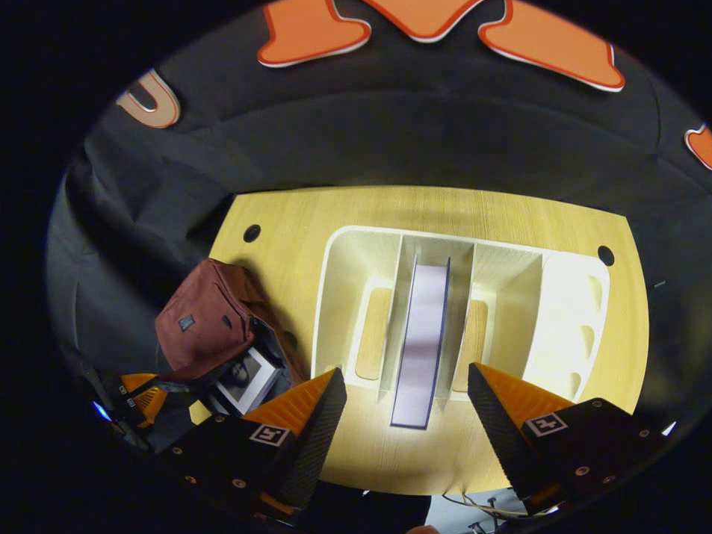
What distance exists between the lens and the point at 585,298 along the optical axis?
183 mm

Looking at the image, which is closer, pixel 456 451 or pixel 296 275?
pixel 456 451

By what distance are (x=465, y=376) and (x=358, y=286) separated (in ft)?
0.829

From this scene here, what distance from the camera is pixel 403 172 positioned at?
1.359 feet

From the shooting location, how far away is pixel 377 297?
0.422 metres

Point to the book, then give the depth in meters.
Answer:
[423, 343], 0.168 meters

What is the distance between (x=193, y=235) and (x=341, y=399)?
0.686m

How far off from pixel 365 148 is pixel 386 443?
56.9 cm

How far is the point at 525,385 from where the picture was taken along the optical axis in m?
0.087

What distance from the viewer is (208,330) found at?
15.58 inches

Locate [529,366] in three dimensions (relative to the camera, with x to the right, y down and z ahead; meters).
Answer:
(0.184, 0.125, 0.192)

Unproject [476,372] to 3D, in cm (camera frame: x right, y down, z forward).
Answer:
(7.1, 7.3, 12.0)

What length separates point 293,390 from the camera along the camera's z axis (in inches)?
4.55

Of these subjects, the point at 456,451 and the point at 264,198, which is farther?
the point at 264,198

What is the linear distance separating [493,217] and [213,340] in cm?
63.5

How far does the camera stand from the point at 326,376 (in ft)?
0.436

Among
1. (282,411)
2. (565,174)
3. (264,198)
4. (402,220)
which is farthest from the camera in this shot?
(264,198)

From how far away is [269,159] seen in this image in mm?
394
